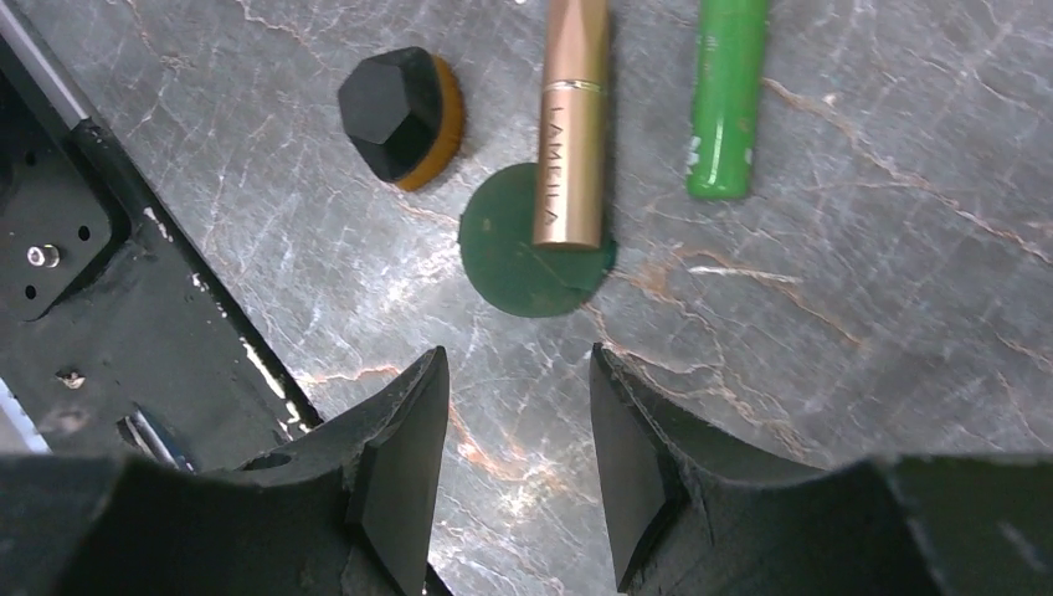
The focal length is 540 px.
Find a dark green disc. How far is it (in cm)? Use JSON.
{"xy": [510, 267], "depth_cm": 18.4}
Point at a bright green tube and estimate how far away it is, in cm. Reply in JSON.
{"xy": [727, 99], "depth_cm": 15.5}
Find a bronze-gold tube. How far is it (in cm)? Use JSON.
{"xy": [571, 137], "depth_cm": 16.1}
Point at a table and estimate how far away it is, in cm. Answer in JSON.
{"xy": [869, 311], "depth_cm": 16.7}
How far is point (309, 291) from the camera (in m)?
0.210
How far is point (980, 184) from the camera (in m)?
0.157
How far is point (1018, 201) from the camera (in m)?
0.155
